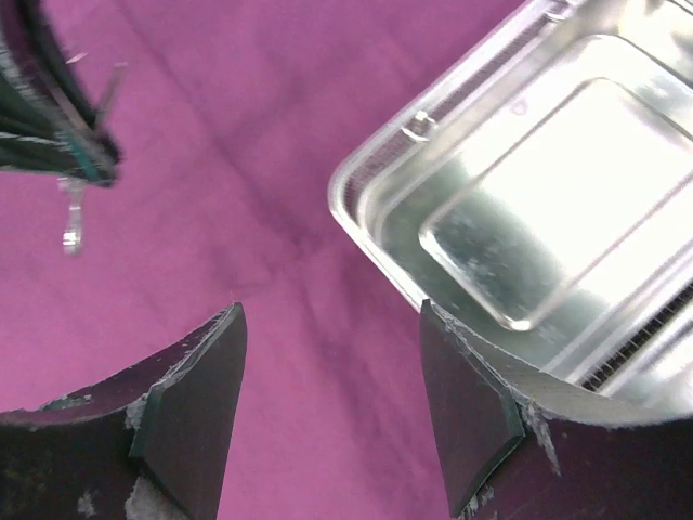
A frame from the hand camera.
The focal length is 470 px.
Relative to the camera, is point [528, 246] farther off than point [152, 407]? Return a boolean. True
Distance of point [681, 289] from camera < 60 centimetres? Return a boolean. True
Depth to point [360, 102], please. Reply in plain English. It's 35.3 centimetres away.
